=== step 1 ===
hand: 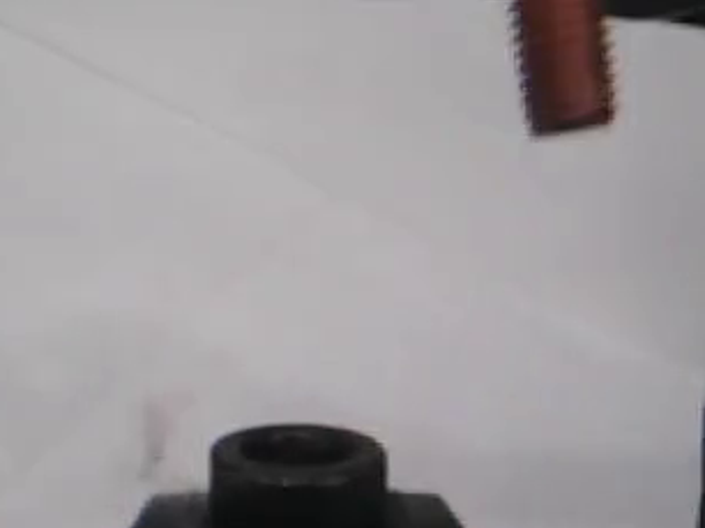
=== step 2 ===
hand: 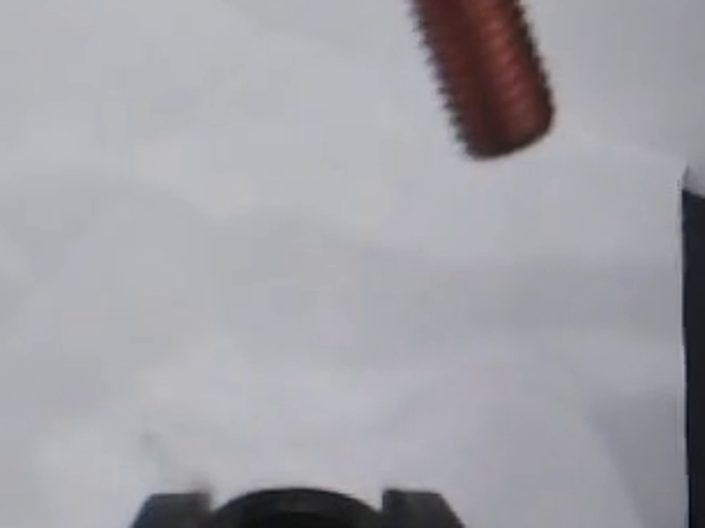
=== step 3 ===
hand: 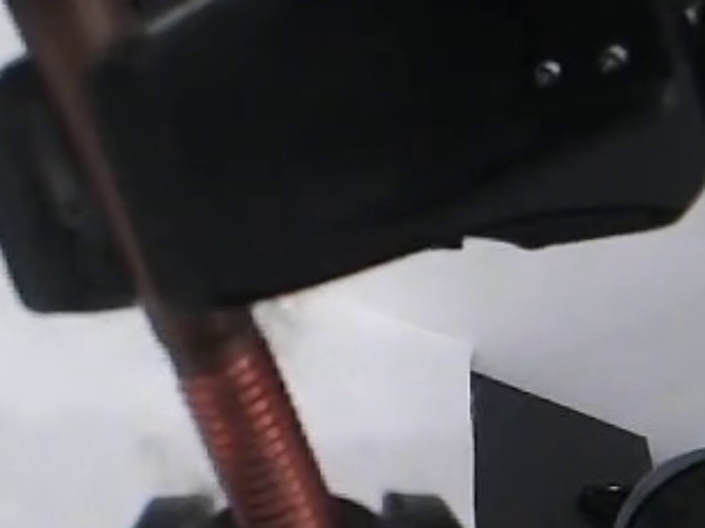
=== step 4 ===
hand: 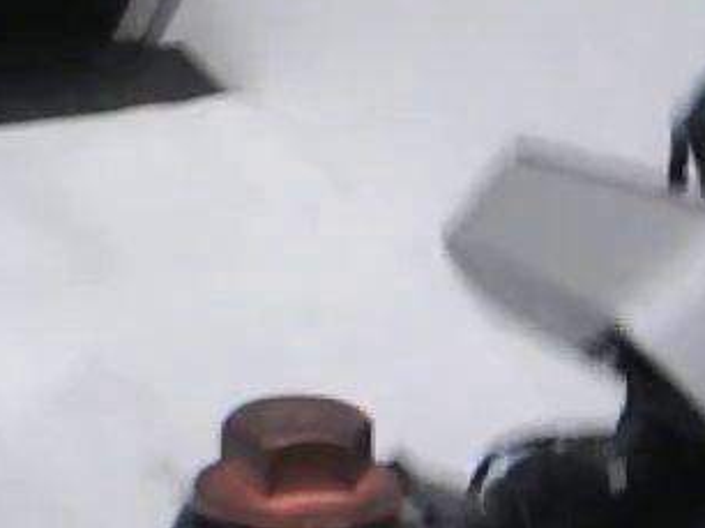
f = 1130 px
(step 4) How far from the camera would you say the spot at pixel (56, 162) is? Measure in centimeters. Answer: I'd say 70.0 centimetres.
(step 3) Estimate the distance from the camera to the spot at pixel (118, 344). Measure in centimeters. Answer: Around 63.6 centimetres.
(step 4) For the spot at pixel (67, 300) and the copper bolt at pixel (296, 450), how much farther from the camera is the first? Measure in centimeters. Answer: Just about 50.7 centimetres.
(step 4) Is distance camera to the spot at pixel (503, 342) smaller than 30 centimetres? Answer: Nope.
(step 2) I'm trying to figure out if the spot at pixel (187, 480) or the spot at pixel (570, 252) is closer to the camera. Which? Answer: Closer: the spot at pixel (187, 480)
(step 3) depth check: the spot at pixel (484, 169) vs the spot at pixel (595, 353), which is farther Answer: The spot at pixel (595, 353) is the more distant one.
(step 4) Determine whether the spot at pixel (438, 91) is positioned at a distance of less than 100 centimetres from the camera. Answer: Yep.
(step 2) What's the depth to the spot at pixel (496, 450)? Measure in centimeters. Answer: Maybe 51.6 centimetres.
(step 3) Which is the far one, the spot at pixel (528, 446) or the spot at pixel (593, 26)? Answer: The spot at pixel (528, 446) is deeper.
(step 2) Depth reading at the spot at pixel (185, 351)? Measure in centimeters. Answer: I'd estimate 52.2 centimetres.
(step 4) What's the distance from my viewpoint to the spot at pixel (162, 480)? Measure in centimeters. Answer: Looks like 55.0 centimetres.
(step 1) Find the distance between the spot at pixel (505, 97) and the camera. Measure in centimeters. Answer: Roughly 68.0 centimetres.
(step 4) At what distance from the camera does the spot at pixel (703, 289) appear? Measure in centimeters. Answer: 21.6 centimetres, roughly.
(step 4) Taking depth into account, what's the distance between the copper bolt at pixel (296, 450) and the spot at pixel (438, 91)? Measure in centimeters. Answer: It's about 66.9 centimetres.
